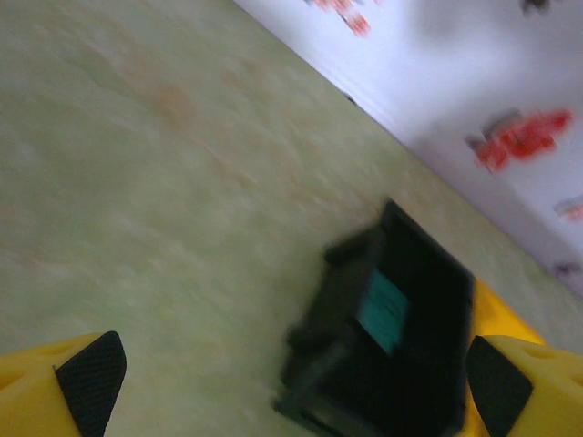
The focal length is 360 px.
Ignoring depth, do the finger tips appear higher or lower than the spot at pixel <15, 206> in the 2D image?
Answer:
Lower
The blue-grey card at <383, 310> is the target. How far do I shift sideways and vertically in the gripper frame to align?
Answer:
Right: 3 inches, down: 7 inches
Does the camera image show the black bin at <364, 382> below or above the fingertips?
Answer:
Below
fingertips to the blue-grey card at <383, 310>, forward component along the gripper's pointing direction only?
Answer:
Around 7 inches
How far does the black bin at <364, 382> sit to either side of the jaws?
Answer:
Right: 2 inches
